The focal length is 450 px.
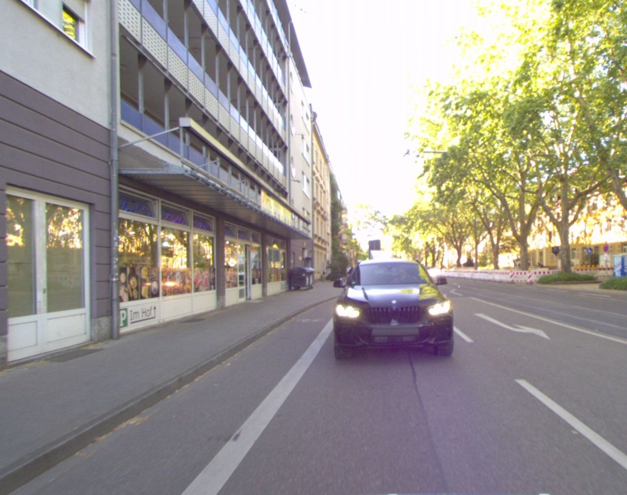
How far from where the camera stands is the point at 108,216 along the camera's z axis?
905 centimetres

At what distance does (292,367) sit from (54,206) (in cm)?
448

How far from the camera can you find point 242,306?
1755cm

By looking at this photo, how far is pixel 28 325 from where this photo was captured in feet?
24.2

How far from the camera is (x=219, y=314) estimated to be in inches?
577

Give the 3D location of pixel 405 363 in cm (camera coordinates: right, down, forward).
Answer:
(164, 197, 738)

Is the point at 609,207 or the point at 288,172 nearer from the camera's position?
the point at 288,172

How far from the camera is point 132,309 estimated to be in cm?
1019

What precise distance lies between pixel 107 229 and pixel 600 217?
54977 millimetres

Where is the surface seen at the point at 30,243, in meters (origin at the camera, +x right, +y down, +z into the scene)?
(-3.98, -0.03, 7.46)

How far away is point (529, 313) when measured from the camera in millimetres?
13333

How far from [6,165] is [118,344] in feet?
12.6

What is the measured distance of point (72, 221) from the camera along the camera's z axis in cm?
846

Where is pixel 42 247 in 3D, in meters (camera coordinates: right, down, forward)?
(-3.95, 0.03, 7.69)

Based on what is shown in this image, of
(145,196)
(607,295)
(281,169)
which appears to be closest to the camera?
(145,196)

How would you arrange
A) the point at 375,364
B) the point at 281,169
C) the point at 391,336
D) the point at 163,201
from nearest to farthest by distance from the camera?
the point at 391,336
the point at 375,364
the point at 163,201
the point at 281,169

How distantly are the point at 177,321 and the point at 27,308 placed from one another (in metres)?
5.05

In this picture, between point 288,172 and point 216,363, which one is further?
point 288,172

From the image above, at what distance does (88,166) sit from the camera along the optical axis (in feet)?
28.6

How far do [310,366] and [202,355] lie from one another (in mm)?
1961

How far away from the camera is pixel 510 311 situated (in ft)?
47.6

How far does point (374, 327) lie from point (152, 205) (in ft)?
23.8

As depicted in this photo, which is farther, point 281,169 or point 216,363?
point 281,169
